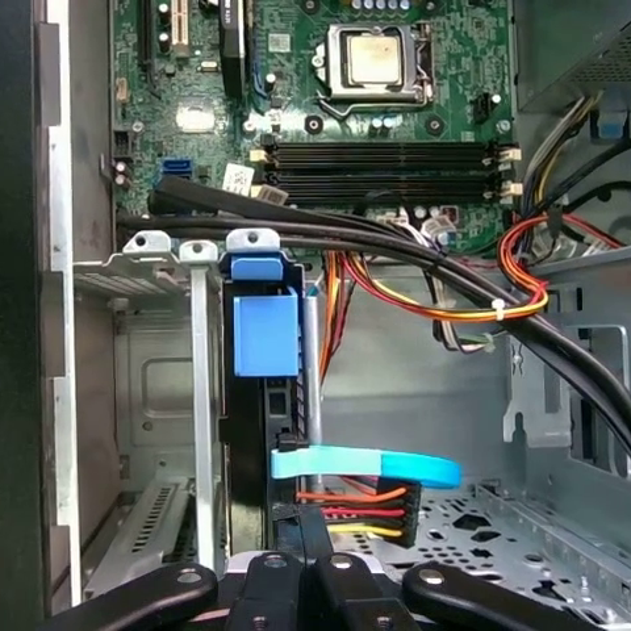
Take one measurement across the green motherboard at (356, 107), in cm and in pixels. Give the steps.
True span ≈ 24.6 cm
Edge pixels: (113, 107), (512, 107)
Span in the image = 512 − 113 = 399 px
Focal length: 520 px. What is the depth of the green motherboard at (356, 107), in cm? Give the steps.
Distance from the camera = focal length × true span / span in the image = 520 × 24.6 / 399 = 32.1 cm
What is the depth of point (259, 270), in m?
0.167
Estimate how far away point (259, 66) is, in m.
0.310
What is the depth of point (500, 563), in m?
0.232
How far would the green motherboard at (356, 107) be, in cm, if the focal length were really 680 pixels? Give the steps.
Distance from the camera = focal length × true span / span in the image = 680 × 24.6 / 399 = 41.9 cm
